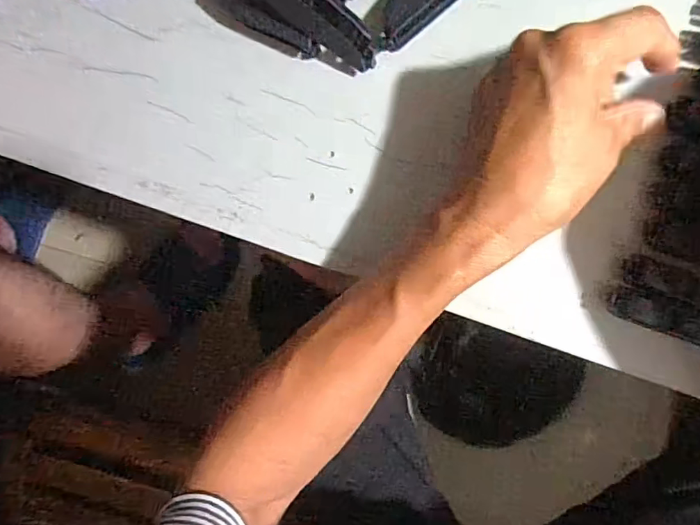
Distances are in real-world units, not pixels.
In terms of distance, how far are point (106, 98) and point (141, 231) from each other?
22.67 inches

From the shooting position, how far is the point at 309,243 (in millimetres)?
301

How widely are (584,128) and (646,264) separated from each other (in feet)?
0.33

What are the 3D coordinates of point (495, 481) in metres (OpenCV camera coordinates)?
(0.221, 0.331, 0.725)

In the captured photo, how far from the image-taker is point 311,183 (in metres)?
0.30

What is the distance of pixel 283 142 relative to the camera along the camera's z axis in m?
0.31

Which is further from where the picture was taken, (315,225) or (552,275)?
(315,225)

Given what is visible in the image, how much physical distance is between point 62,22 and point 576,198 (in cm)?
30.2

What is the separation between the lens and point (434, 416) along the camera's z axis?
76.5 cm

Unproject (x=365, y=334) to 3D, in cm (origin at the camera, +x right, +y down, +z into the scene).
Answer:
(0.9, 3.5, 24.6)

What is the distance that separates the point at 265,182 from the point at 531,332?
0.18 meters

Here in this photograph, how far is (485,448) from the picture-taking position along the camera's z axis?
739 millimetres

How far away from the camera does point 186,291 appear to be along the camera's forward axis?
883 millimetres

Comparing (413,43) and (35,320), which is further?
(35,320)

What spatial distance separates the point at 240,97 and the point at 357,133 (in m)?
0.07

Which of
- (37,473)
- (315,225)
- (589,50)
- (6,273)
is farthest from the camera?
(37,473)

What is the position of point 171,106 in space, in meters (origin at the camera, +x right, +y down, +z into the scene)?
(-0.100, -0.089, 0.316)

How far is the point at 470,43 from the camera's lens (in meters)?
0.28

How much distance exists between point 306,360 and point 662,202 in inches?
8.05

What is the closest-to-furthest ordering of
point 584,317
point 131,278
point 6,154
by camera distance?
point 584,317
point 6,154
point 131,278

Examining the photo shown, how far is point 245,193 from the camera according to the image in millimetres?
311

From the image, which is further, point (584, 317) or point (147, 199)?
point (147, 199)

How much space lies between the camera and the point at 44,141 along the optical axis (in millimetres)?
328
